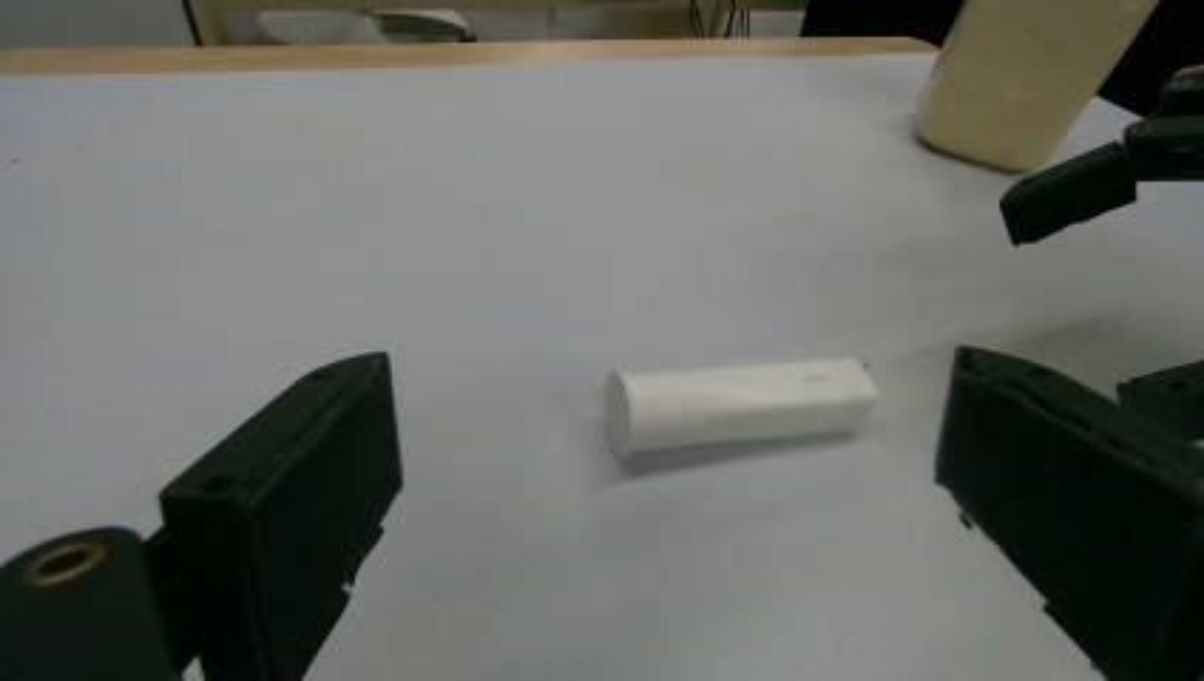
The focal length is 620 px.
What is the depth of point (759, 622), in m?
0.165
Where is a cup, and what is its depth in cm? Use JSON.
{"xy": [1023, 72], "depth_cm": 35.0}
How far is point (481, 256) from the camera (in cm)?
26.3
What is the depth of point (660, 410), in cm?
18.4
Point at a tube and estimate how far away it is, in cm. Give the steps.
Pixel: (739, 407)
Endpoints: (604, 416), (876, 399)
Apparent size = √((876 - 604)² + (416 - 399)²) = 273 px
Real size ≈ 9.2 cm
Depth = focal length × real size / apparent size = 620 × 9.2 / 273 = 20.9 cm
